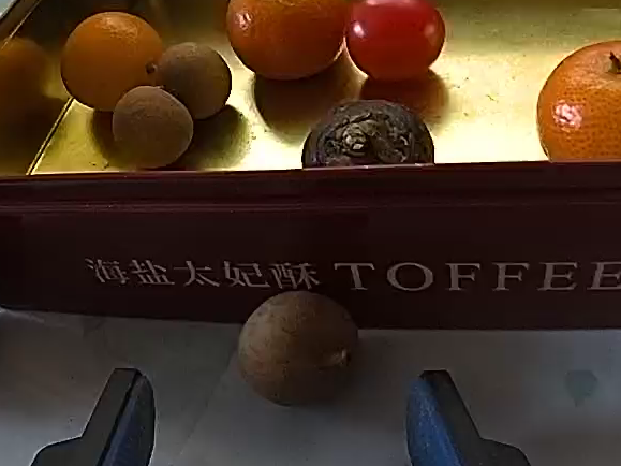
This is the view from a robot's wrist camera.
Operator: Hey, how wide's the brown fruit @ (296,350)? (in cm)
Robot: 2.4 cm
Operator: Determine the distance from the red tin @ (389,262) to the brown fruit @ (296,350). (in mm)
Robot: 26 mm
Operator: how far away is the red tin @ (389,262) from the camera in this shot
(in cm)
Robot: 13.1 cm
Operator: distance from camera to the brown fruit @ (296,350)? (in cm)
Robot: 13.0 cm
